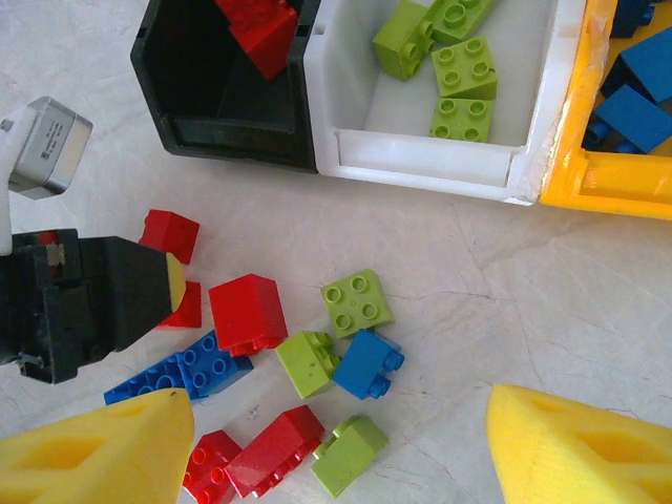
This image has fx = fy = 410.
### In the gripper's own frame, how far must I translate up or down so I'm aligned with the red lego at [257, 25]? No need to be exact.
Move 88 mm up.

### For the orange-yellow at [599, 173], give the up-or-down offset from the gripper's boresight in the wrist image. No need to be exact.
It's 24 mm up.

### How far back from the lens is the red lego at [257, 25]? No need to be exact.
Looks like 279 mm.

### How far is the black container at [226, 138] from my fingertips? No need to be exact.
215 mm away.

